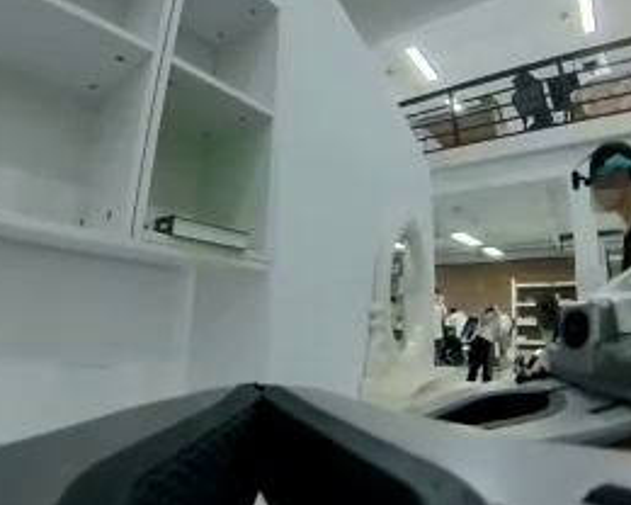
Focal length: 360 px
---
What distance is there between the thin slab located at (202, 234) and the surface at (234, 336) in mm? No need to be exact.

roughly 266 millimetres

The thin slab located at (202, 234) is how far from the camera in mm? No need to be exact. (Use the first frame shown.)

The camera is 568 millimetres from the thin slab located at (202, 234).

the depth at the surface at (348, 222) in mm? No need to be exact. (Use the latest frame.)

1429 millimetres.

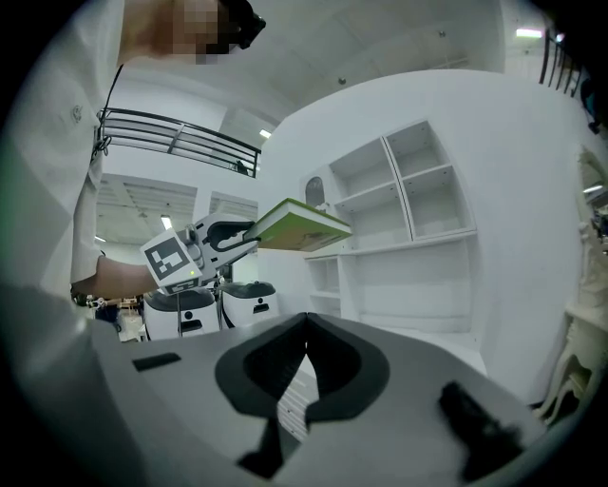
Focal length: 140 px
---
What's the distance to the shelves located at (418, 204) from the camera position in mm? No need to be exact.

726 millimetres.

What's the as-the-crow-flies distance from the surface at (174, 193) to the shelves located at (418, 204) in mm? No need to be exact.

About 3655 millimetres, straight-line.

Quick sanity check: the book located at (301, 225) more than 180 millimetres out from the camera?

Yep.

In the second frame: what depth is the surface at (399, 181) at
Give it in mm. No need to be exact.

I'd say 617 millimetres.

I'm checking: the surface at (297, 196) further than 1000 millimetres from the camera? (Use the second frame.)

Yep.

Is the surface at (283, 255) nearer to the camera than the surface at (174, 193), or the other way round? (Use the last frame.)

Pretty sure it's the surface at (283, 255).

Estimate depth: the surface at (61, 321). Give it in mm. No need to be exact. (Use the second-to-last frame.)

599 millimetres.

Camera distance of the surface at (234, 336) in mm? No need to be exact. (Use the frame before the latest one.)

Close to 740 millimetres.

